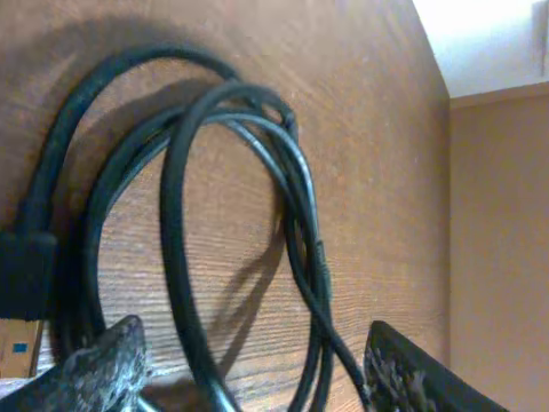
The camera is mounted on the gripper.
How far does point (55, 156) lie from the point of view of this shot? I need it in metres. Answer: ~0.097 metres
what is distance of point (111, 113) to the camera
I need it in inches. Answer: ~4.6 inches
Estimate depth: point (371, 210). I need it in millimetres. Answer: ~317 millimetres
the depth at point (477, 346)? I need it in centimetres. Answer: ~64.5 centimetres
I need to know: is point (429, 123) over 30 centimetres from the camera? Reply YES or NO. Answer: YES
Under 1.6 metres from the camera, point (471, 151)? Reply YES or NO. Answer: YES
